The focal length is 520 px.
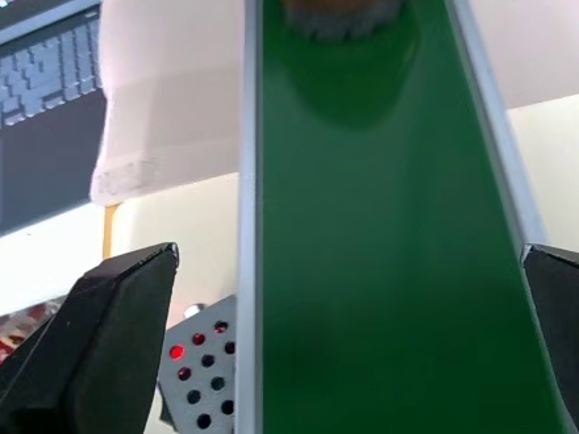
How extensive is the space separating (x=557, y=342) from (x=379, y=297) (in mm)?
53

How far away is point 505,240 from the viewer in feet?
0.427

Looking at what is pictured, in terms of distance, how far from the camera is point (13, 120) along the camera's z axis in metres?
0.441

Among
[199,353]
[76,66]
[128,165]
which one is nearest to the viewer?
[199,353]

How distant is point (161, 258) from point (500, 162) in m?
0.104

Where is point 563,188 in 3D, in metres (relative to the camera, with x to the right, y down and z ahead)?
(0.119, -0.012, 0.218)

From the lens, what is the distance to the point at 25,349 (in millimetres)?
67

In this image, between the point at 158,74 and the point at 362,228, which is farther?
the point at 158,74

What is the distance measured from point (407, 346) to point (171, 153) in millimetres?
197

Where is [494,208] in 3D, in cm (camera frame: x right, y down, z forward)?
(5.5, -0.2, 13.7)

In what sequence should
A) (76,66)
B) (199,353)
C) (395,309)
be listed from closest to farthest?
(395,309), (199,353), (76,66)

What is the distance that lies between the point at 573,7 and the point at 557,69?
47 mm

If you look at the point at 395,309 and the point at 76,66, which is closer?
the point at 395,309

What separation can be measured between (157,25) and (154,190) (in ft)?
0.433

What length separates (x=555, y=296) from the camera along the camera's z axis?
90 mm

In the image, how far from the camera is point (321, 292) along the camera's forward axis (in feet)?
0.490

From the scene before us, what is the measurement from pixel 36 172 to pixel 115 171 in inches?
5.77

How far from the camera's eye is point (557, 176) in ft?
0.726

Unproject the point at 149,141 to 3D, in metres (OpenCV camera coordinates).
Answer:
(-0.079, -0.043, 0.297)

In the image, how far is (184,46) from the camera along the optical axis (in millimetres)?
326

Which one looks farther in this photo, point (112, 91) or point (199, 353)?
point (112, 91)

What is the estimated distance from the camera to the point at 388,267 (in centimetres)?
14.1

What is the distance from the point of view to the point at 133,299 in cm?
8.0
